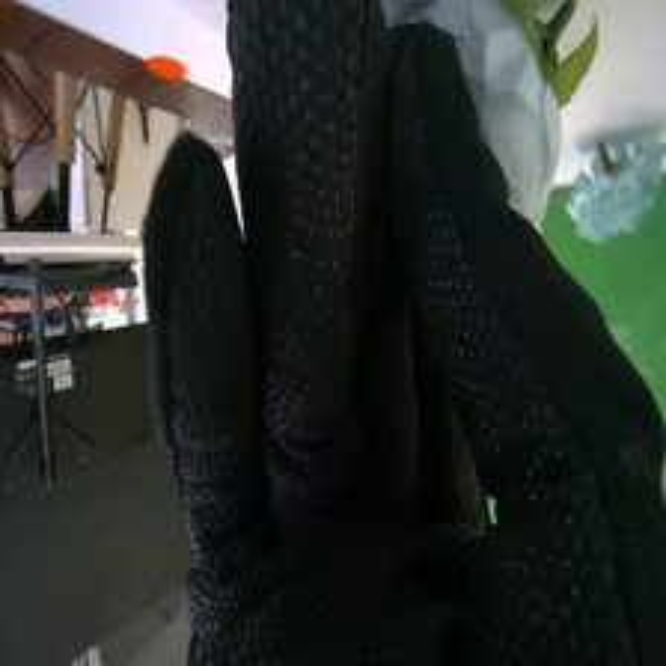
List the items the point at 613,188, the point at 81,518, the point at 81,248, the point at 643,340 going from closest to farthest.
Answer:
1. the point at 613,188
2. the point at 81,248
3. the point at 81,518
4. the point at 643,340

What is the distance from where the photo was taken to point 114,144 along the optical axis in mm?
787

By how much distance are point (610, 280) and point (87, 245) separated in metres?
1.274

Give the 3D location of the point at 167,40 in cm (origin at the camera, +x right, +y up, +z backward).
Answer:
(-5.4, 5.3, -10.8)

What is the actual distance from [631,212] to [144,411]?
81.0cm

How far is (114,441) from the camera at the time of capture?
2.256ft

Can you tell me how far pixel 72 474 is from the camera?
25.03 inches

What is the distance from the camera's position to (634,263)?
94.3cm

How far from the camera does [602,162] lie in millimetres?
193

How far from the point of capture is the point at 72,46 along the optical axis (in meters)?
0.106

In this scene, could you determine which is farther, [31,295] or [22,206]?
[22,206]

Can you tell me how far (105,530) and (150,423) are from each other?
0.141 m

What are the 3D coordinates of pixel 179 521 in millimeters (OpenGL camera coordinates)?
(-368, -253, -787)

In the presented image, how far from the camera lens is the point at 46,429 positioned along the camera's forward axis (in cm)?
58.8

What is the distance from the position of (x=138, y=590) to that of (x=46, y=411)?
0.285 metres

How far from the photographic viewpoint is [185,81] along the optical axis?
0.127 metres

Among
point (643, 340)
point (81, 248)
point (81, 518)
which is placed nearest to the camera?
point (81, 248)

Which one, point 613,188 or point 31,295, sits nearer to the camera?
point 613,188

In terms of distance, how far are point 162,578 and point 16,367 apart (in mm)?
369

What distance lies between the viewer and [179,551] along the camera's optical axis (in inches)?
31.00

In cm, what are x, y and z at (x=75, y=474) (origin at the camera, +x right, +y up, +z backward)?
(-50.0, -15.5, -63.8)

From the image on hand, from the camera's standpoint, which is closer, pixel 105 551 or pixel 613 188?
pixel 613 188

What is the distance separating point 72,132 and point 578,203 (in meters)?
0.732
